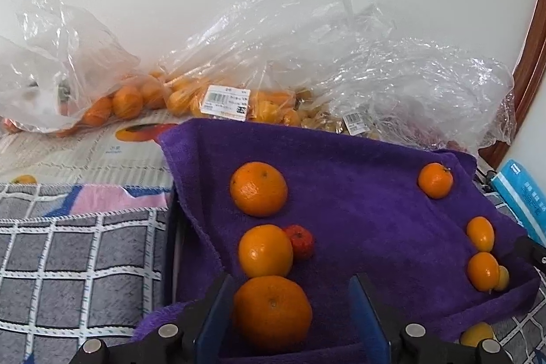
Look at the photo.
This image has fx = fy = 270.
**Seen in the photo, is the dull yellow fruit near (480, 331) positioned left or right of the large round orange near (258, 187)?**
right

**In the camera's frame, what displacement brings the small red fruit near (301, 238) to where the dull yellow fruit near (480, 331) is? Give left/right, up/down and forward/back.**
5.1 inches to the right / 2.7 inches down / 1.0 inches back

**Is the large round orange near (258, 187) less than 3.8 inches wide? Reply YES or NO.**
YES

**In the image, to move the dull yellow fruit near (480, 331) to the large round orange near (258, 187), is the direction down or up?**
up

